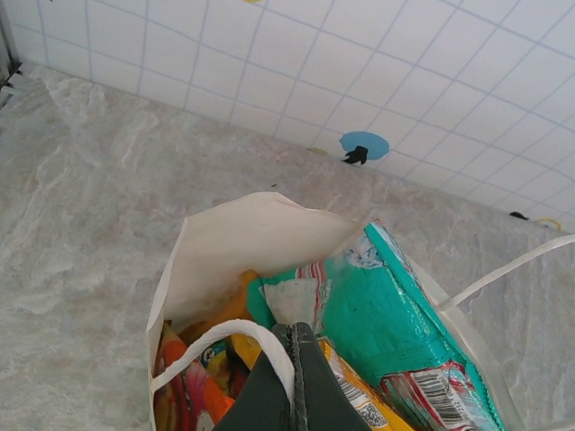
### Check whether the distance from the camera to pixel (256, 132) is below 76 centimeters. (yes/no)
yes

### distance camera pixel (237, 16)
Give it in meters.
0.467 meters

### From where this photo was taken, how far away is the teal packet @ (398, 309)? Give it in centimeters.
18.6 centimeters

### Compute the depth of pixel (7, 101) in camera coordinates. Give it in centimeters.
47.5 centimeters

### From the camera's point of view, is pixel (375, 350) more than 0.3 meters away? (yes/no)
no

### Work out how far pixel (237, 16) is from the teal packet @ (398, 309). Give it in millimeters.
433 millimeters

